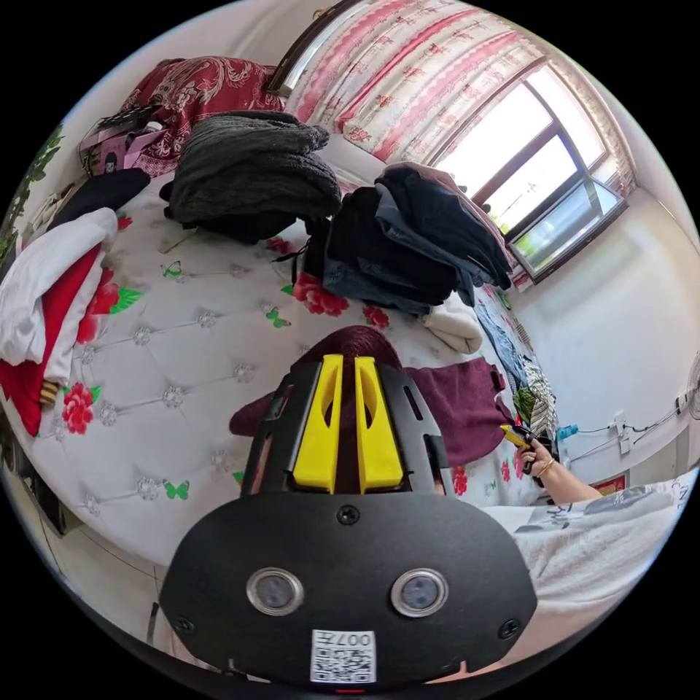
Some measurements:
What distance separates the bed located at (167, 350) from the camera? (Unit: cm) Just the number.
26.4
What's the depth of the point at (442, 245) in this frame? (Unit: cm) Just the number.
36.2
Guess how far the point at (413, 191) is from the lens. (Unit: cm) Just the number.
30.7
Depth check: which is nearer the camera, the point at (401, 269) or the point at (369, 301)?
point at (401, 269)
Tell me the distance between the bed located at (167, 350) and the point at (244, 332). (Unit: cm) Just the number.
15.0
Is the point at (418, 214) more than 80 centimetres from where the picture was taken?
No
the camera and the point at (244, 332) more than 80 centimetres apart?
No
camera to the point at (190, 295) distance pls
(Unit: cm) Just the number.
32.9
